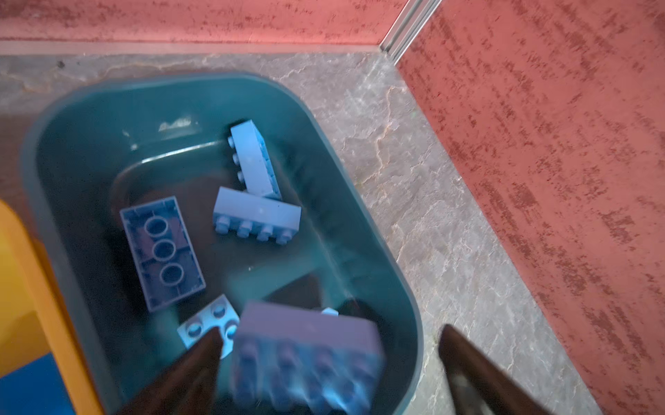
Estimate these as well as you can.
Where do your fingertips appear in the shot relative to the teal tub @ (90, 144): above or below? In the shot, the fingertips are below the teal tub @ (90, 144).
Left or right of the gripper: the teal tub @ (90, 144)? From what I can see, left.
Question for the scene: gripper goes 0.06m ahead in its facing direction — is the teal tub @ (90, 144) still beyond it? Yes
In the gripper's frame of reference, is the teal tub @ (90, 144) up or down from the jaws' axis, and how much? It's 0.056m up.
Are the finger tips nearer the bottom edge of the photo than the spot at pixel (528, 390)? No.
